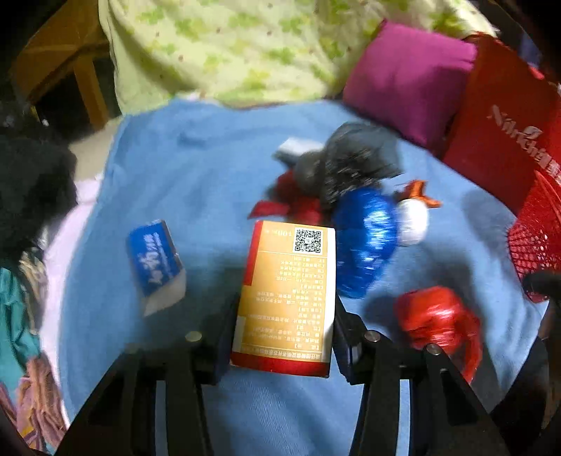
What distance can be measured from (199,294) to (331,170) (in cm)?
19.1

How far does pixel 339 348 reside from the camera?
0.279ft

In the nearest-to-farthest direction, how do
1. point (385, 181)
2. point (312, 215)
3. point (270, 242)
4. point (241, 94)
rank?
point (270, 242) < point (312, 215) < point (385, 181) < point (241, 94)

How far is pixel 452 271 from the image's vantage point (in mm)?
210

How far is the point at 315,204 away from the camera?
22.1 cm

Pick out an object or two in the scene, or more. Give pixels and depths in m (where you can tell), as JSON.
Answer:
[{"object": "red paper bag", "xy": [505, 140]}, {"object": "magenta pillow", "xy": [406, 81], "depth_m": 0.319}, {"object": "orange-and-red carton", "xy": [290, 280], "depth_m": 0.112}, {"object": "red mesh basket", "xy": [536, 241]}, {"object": "blue carton", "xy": [156, 259], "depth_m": 0.202}]

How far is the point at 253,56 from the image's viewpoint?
582 mm

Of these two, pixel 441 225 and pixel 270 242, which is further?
pixel 441 225

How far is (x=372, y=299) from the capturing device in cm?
20.4

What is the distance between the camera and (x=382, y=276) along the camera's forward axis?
21.8cm

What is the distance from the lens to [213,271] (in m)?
0.24

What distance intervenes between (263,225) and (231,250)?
13.4cm

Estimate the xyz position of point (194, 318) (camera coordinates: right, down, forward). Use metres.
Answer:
(-0.089, 0.081, 0.201)

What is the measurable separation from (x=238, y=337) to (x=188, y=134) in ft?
1.59

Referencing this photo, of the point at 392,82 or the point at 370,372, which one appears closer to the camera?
the point at 370,372

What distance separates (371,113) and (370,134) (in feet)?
1.26

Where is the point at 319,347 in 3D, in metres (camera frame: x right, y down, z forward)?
(0.019, 0.051, 0.092)

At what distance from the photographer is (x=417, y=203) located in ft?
0.69
